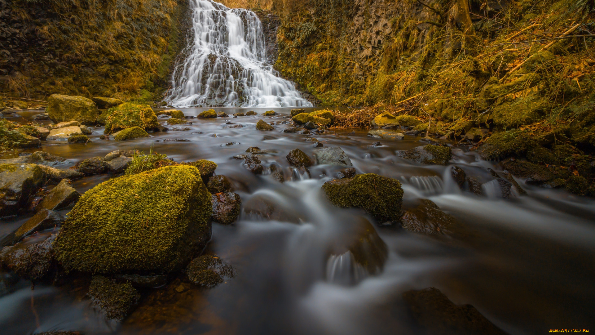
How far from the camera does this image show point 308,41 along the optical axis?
18.8 metres

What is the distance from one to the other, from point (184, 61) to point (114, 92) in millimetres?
6923

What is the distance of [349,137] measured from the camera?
6.64 metres

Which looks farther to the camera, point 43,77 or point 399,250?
point 43,77

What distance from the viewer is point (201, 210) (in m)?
2.11

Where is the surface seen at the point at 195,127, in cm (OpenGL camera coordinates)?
(-378, 146, -792)

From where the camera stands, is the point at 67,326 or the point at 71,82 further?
the point at 71,82

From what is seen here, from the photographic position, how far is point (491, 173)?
3.56 meters

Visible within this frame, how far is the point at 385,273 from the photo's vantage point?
2.03m

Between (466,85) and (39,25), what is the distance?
66.9 feet

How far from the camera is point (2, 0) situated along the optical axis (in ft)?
35.7

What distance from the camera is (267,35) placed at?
81.9 ft

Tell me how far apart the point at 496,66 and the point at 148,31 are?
2291 centimetres

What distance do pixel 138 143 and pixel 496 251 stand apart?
712 cm

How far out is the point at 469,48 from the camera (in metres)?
6.07

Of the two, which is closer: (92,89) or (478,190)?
(478,190)

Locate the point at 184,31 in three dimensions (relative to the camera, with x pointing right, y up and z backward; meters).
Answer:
(-11.69, 14.06, -22.14)

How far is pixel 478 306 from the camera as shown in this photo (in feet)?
5.41

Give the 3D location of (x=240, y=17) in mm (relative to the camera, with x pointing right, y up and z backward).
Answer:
(-6778, 17920, -25641)

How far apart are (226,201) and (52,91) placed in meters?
16.4

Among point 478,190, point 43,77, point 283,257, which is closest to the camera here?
point 283,257

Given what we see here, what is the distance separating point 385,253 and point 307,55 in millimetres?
19622

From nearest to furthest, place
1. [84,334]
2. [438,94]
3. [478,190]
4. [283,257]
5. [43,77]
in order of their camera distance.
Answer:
[84,334]
[283,257]
[478,190]
[438,94]
[43,77]
